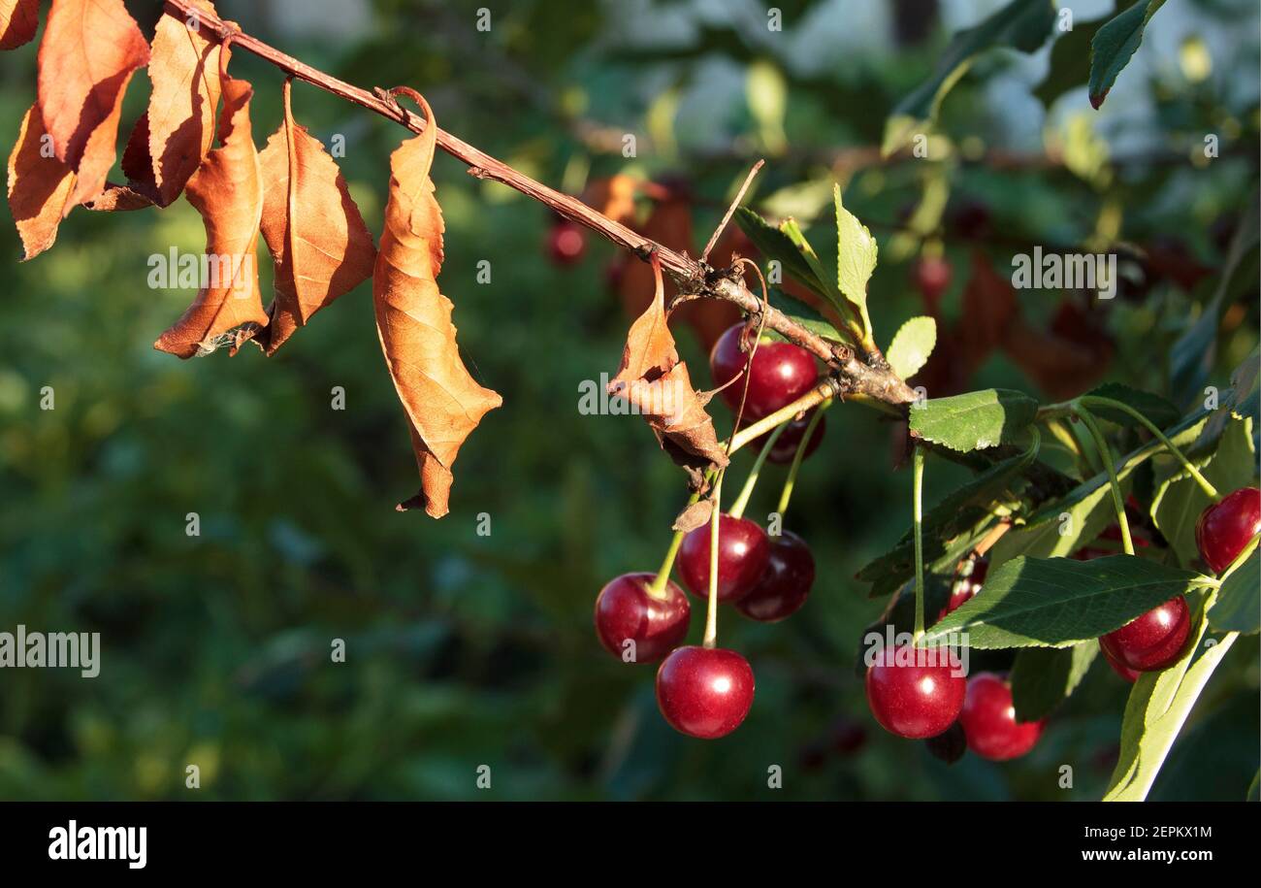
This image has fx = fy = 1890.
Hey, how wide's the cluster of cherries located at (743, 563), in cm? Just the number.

3.9

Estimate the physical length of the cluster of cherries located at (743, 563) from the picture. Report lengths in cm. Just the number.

8.0

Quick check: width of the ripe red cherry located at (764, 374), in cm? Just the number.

2.2

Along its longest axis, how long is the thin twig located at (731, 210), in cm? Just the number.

2.1

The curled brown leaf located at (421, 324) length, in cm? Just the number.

7.4

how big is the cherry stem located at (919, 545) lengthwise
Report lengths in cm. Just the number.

3.7

